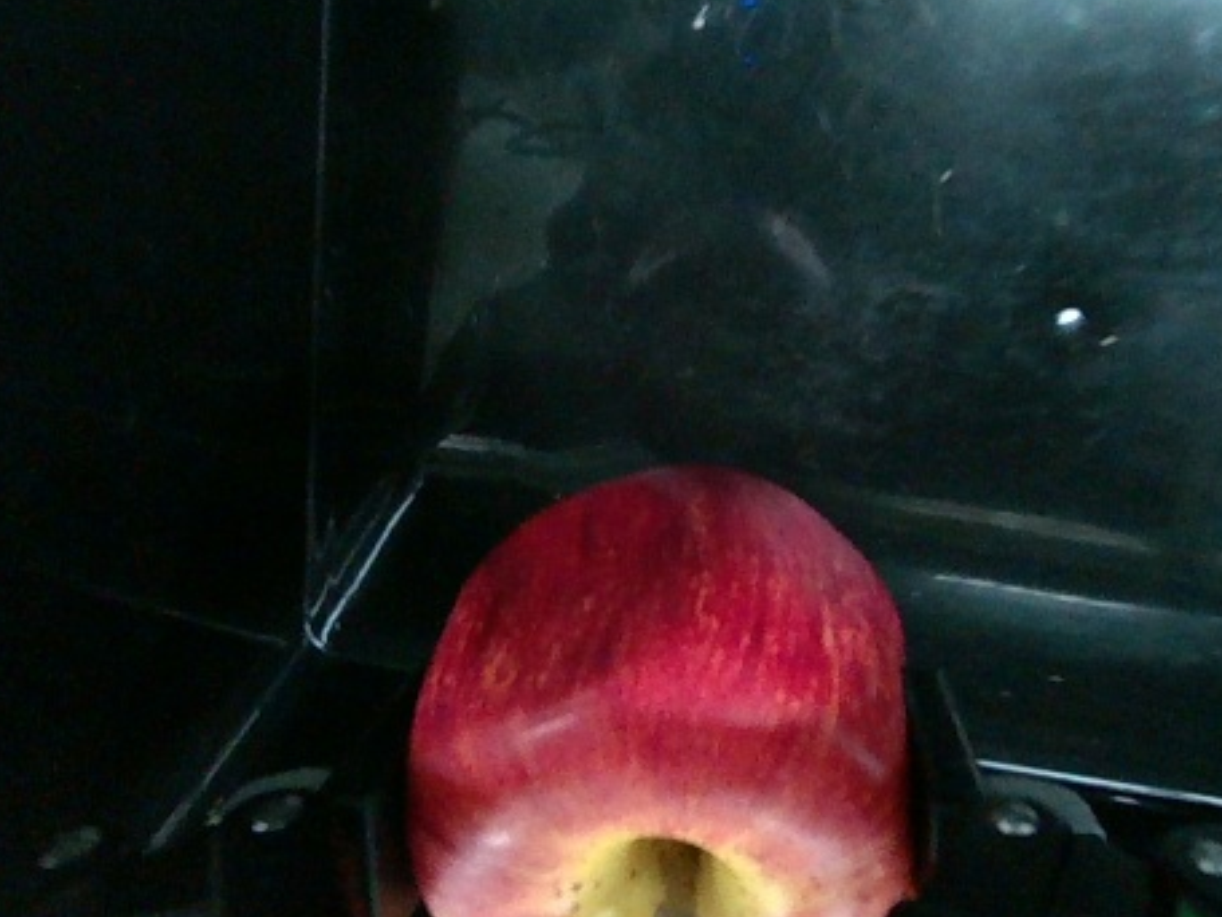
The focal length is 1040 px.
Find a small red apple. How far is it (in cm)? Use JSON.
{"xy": [660, 733], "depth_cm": 11.7}
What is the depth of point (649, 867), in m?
0.133
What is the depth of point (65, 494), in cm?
14.4
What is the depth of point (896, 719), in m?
0.132
